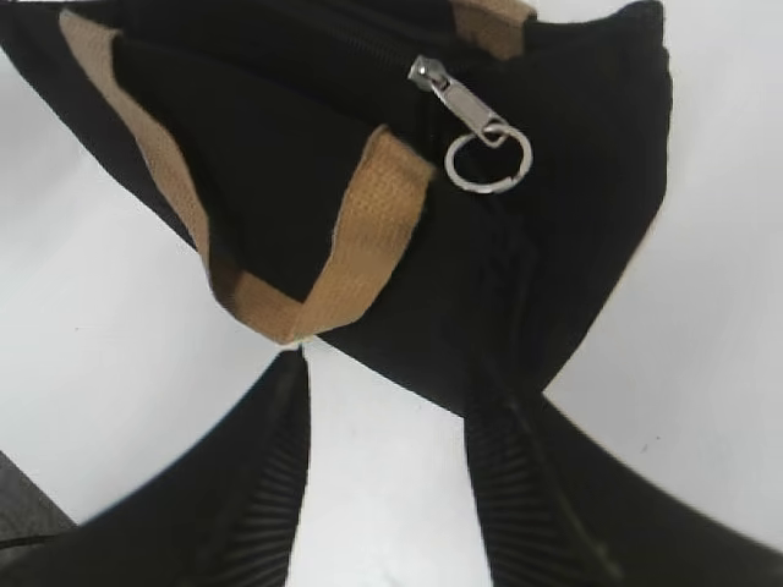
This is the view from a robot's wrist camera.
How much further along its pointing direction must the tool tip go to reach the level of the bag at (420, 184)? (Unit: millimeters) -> roughly 76 mm
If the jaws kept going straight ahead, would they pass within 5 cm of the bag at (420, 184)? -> yes
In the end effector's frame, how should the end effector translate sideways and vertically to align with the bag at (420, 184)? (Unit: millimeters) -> 11 mm right, 22 mm up
